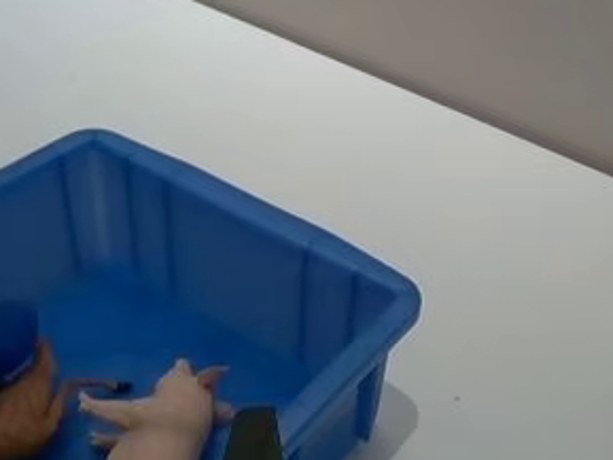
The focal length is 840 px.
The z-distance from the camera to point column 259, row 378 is fifteen inches.
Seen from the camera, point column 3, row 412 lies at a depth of thirteen inches.
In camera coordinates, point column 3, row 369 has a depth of thirteen inches.
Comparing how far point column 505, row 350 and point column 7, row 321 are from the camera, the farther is point column 505, row 350.
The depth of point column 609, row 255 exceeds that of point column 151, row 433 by five inches.
